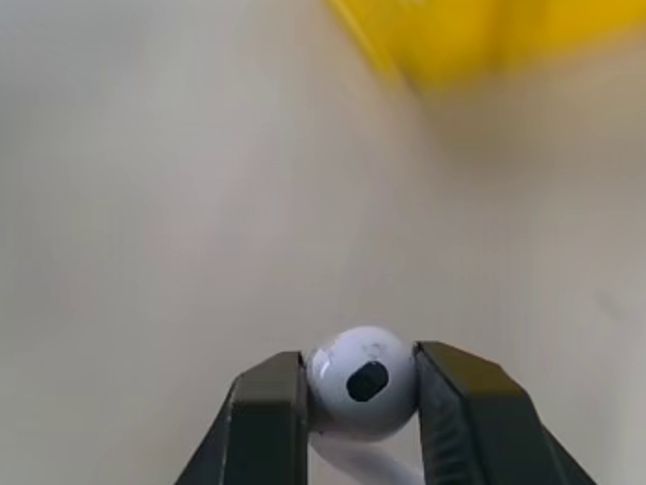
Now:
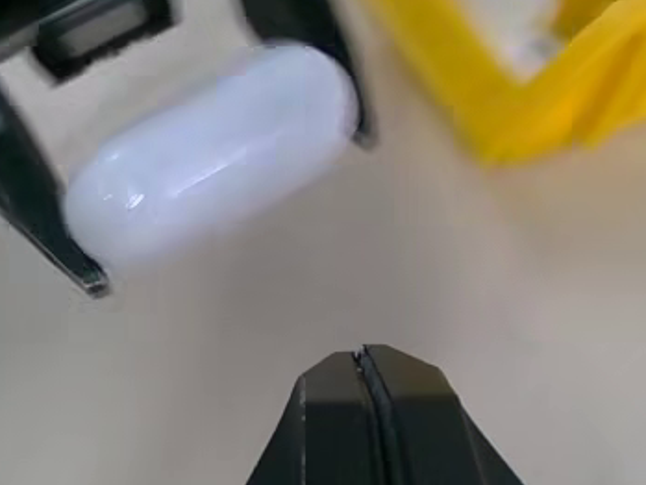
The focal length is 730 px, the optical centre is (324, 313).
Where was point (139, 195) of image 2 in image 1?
moved
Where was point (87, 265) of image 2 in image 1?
moved
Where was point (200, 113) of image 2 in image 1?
moved
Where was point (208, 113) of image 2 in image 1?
moved
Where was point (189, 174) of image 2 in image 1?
moved
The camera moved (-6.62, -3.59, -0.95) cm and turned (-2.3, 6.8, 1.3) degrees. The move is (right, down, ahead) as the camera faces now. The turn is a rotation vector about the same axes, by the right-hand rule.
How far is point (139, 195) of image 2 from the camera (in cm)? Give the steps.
Same point in image 1: it moved, so can't triangulate
Depth by eye ≈ 12.5 cm
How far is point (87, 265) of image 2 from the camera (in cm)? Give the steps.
Same point in image 1: it moved, so can't triangulate
Depth by eye ≈ 13.6 cm
